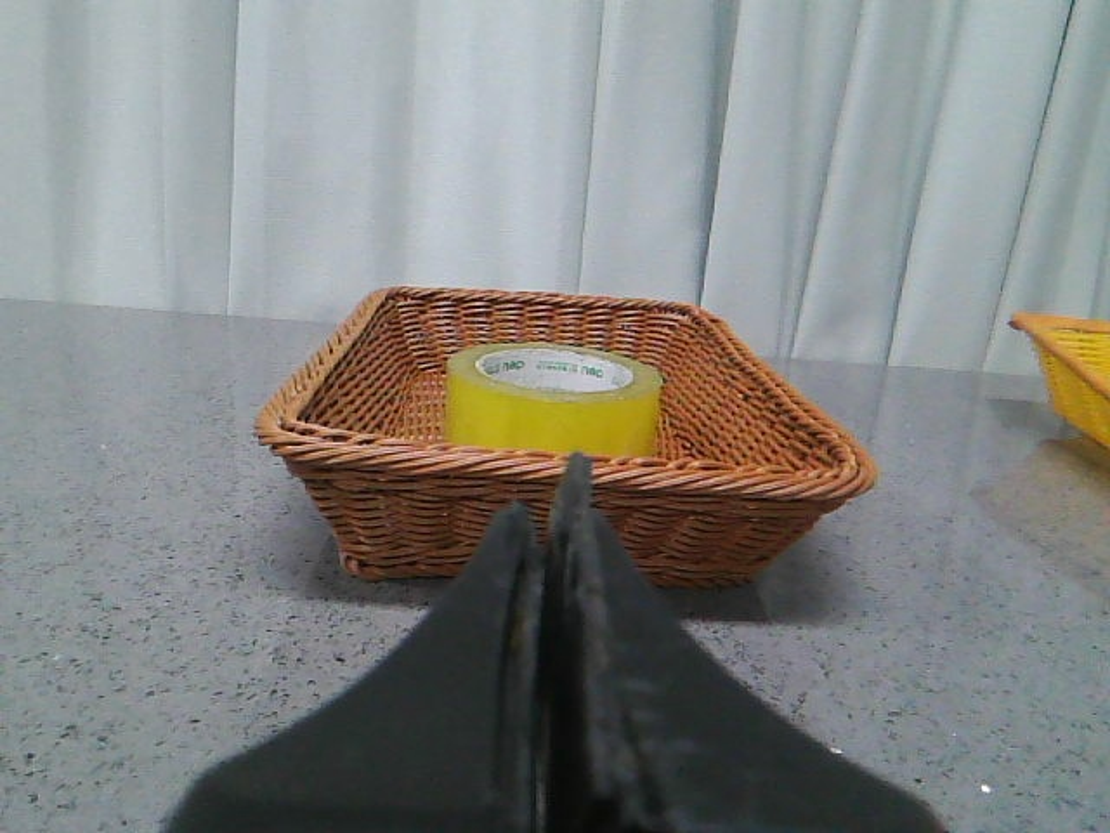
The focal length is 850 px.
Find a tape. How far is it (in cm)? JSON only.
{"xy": [533, 394], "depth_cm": 39.0}
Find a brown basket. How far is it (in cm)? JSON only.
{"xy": [699, 516], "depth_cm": 32.0}
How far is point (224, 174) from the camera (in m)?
0.747
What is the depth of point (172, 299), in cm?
77.7
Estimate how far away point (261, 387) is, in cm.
59.1
